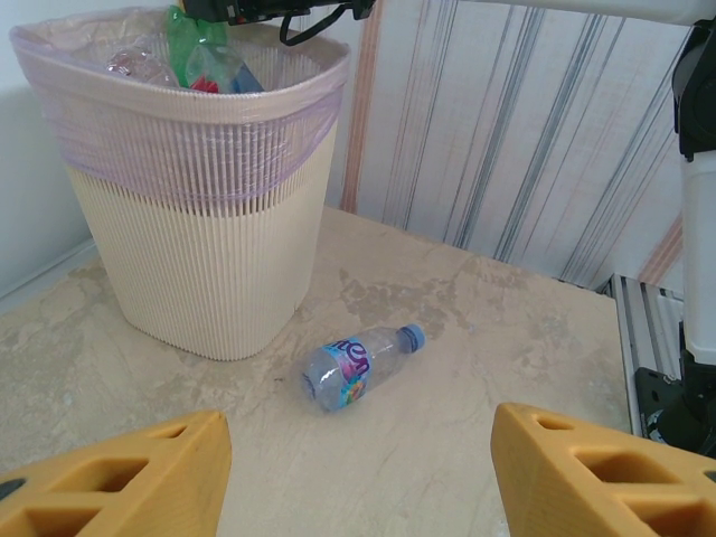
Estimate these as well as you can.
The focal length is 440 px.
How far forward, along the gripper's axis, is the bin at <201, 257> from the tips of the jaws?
Approx. 28.0 cm

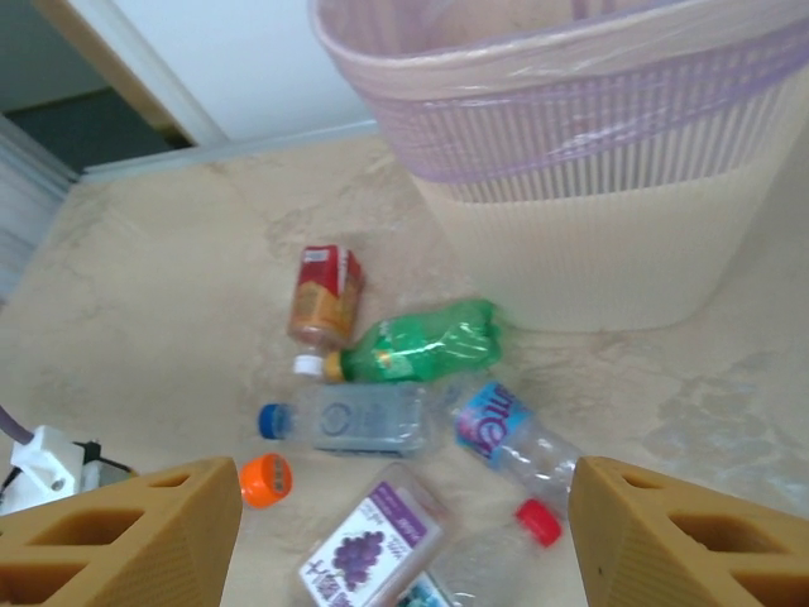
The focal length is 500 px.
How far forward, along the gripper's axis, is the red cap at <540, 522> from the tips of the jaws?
Approx. 16.8 cm

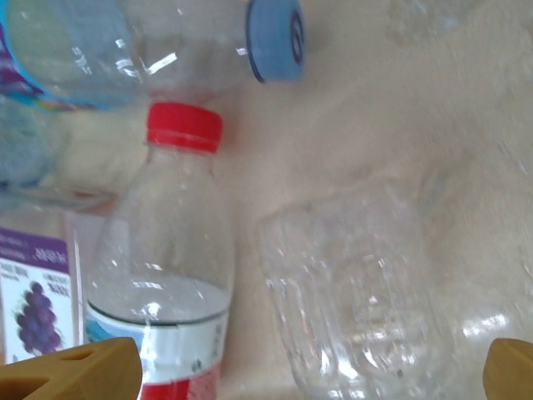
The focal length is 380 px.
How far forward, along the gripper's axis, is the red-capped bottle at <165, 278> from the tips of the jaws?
Approx. 6.2 cm

